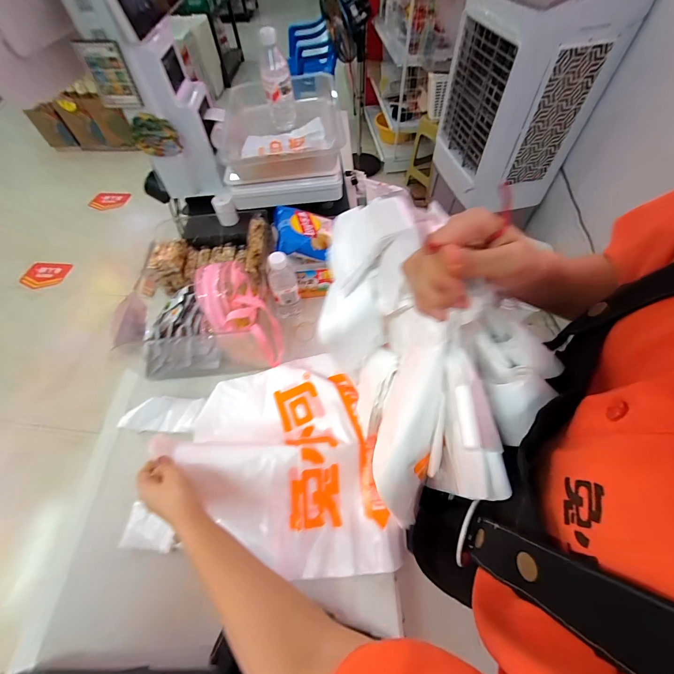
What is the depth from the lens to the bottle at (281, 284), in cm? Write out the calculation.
Edge pixels: (275, 251), (291, 315)
Real size parallel to the image plane ≈ 13.9 cm
Size in pixels = √((291 - 275)² + (315 - 251)²) = 66 px
Focal length ≈ 310 px
Distance from the camera = focal length · real size / size in pixels = 310 · 13.9 / 66 = 65.3 cm
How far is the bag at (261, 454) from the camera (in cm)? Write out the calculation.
Edge pixels: (122, 534), (402, 534)
Real size parallel to the image plane ≈ 45.1 cm
Size in pixels = 402 - 122 = 280 px
Distance from the camera = focal length · real size / size in pixels = 310 · 45.1 / 280 = 49.9 cm
